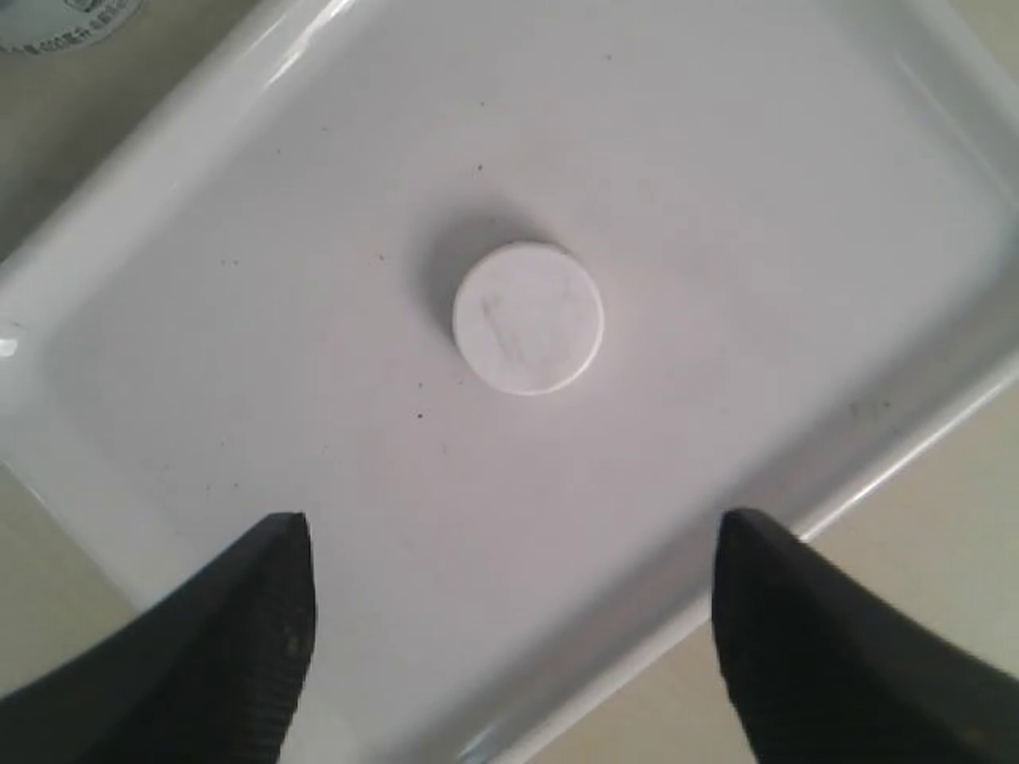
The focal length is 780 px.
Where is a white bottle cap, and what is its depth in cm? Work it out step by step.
Location: (530, 317)
Opposite edges: (474, 265), (582, 373)
Size in pixels = sqrt((582 - 474)**2 + (373 - 265)**2) = 153 px
Physical size ~ 4.0 cm
Depth = focal length * physical size / size in pixels = 780 * 4.0 / 153 = 20.4 cm
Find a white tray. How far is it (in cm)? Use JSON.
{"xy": [766, 191], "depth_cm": 20.7}
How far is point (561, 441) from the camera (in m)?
0.22
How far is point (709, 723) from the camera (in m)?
0.22
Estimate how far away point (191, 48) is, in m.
0.21
